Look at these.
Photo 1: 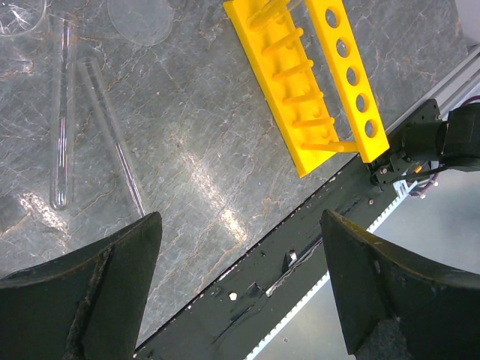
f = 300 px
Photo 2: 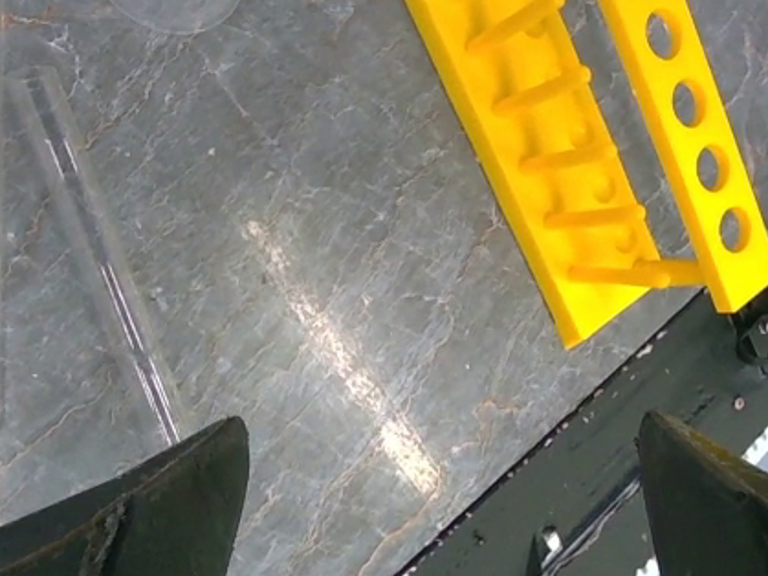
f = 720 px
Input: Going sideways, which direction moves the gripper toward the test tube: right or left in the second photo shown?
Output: left
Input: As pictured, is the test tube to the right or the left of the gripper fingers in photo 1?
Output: left
